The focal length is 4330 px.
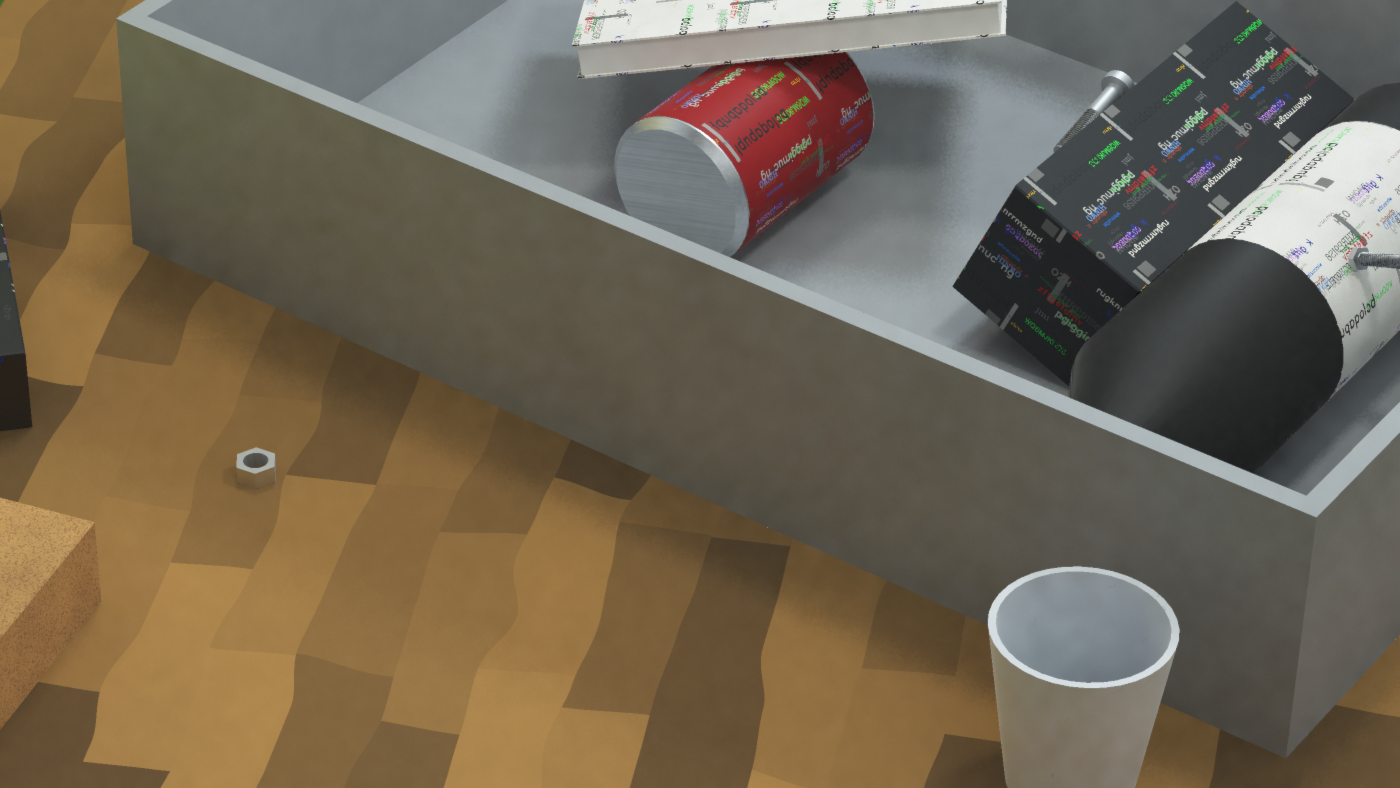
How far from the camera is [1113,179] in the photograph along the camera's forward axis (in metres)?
1.878

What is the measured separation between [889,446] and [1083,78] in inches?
16.01

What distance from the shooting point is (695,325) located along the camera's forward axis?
178.2cm

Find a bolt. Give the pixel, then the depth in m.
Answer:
(1110, 96), 1.933 m

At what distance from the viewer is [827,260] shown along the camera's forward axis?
6.465ft

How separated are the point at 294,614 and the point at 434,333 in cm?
17.3

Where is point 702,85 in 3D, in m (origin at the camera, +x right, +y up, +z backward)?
(0.001, 0.139, -1.954)

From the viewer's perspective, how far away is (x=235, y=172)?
1909 millimetres

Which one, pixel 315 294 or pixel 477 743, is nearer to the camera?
pixel 477 743

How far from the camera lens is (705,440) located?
1.813m

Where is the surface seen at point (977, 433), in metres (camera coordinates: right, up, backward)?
(0.110, -0.016, -1.716)

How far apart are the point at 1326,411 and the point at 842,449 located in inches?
9.63

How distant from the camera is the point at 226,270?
6.386ft

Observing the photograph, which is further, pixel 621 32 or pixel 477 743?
pixel 621 32

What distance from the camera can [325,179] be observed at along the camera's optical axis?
1.876 metres

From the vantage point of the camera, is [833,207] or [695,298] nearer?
[695,298]

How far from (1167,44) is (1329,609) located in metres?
0.467

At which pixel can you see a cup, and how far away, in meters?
[1078,676], 1.694 meters

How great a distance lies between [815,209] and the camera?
2.004m
